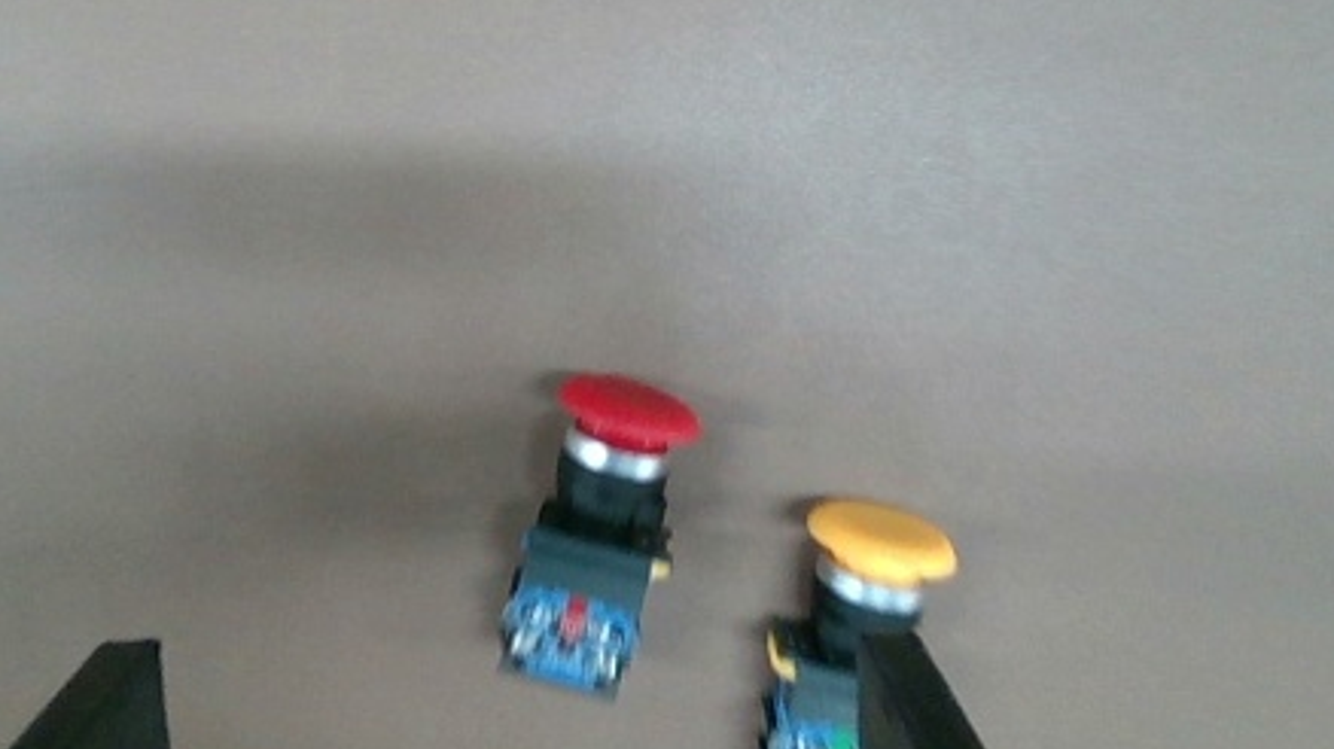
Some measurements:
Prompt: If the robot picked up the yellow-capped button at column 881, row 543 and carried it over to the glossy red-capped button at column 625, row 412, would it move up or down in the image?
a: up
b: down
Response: a

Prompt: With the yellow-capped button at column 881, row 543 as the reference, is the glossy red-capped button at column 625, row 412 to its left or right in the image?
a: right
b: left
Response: b

